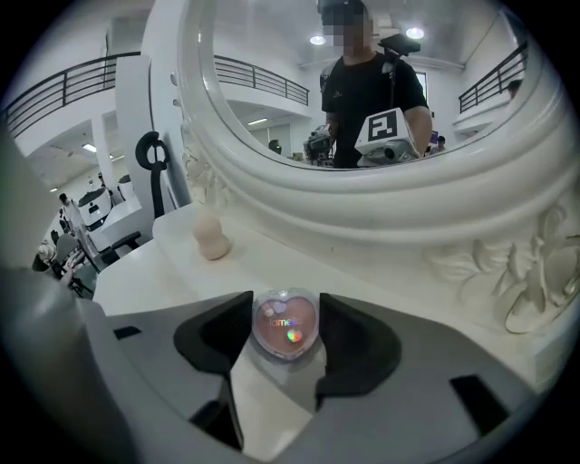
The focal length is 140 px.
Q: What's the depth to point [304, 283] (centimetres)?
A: The camera is 12.6 centimetres from point [304, 283].
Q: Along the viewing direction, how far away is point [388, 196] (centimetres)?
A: Estimated at 7.3 centimetres.
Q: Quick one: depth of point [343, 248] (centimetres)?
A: I'd estimate 11.7 centimetres.
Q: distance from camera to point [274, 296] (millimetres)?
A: I'd say 91 millimetres.
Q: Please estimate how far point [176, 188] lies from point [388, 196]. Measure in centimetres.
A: About 83.1 centimetres, straight-line.
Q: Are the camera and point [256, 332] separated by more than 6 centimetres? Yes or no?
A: yes
